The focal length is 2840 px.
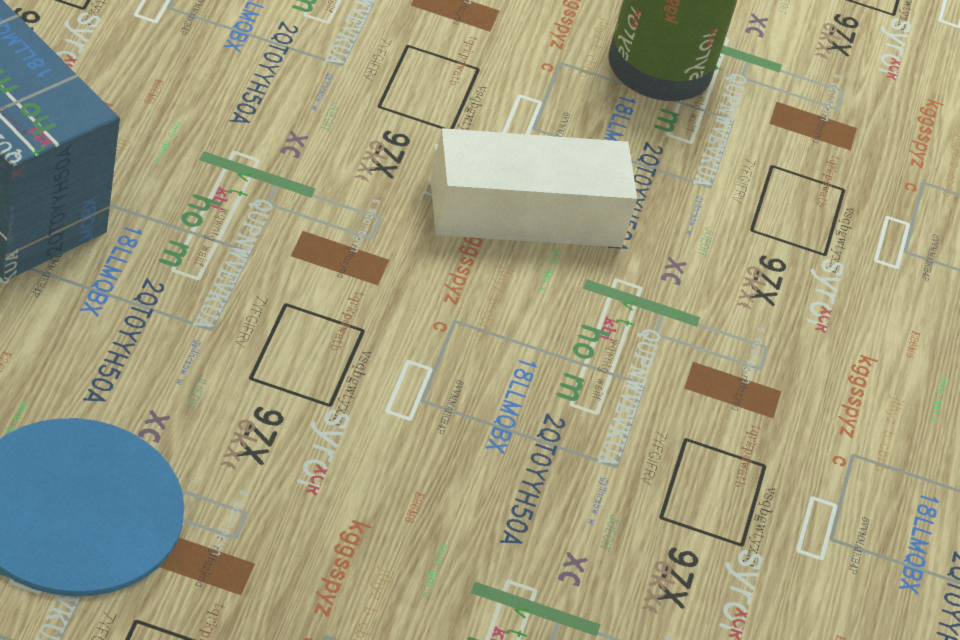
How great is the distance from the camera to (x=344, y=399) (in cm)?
133.7

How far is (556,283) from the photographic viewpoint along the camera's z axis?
1.41 meters

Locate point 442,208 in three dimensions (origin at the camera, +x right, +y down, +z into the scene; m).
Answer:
(-0.019, -0.055, 1.405)

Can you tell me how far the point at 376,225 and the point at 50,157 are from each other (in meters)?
0.18

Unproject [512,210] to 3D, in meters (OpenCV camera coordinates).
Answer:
(0.016, -0.054, 1.410)

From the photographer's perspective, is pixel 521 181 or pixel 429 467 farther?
pixel 521 181

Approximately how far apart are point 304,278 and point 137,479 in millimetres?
156

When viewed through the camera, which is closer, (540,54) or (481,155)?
(481,155)

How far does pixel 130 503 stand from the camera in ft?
4.17

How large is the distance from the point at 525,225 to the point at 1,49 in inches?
10.75

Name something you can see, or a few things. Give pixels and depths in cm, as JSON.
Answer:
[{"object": "block", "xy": [532, 188], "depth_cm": 140.2}]

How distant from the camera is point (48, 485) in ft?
4.16

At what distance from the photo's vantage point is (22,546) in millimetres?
1243

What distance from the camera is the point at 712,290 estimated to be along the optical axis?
4.684 ft

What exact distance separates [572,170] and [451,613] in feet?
0.86

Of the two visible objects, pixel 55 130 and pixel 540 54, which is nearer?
pixel 55 130

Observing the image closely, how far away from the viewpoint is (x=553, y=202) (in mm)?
1408

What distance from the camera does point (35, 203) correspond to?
52.06 inches
